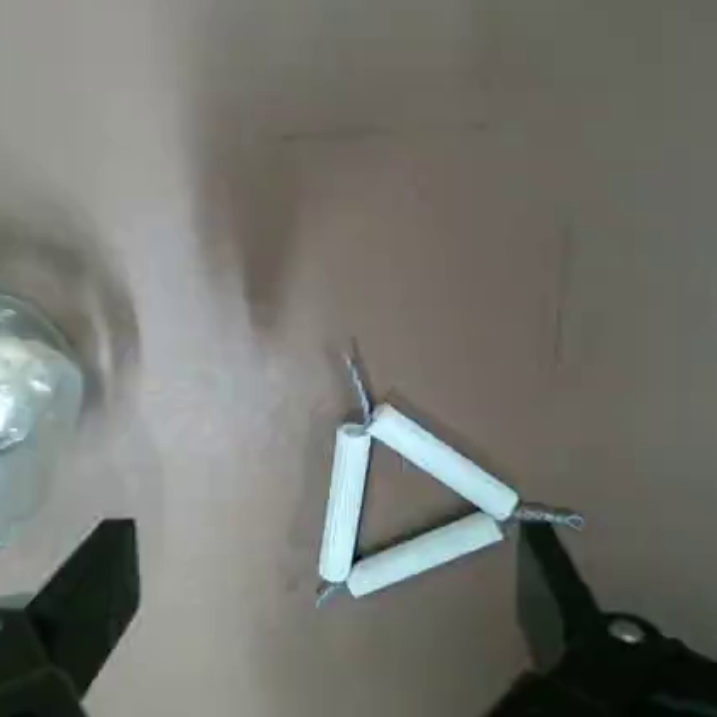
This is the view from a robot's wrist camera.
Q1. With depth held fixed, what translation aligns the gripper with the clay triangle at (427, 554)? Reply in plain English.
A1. Before approaching the clay triangle at (427, 554), the arm must first move 28 millimetres right and 40 millimetres down.

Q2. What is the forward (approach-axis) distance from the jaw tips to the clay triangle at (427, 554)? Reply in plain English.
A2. The forward distance from the fingertips along the approach axis to the clay triangle at (427, 554) is 67 millimetres.

